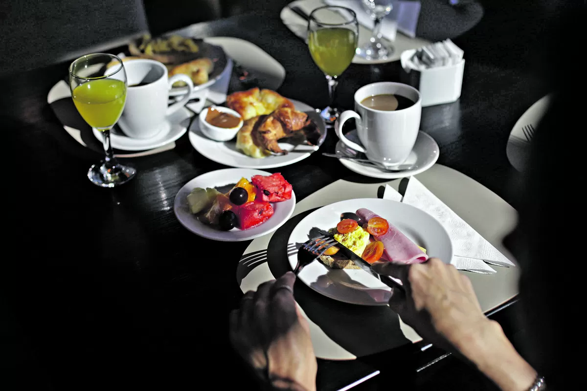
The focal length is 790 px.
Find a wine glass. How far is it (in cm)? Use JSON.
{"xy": [101, 109], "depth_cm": 109.5}
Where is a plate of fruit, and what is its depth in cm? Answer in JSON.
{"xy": [234, 205], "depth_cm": 102.8}
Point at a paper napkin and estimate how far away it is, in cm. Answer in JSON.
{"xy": [454, 234], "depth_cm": 100.1}
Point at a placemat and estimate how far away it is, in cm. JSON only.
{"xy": [382, 319], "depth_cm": 89.5}
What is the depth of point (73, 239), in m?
1.040
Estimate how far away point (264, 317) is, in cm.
88.5
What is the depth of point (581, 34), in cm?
54.0
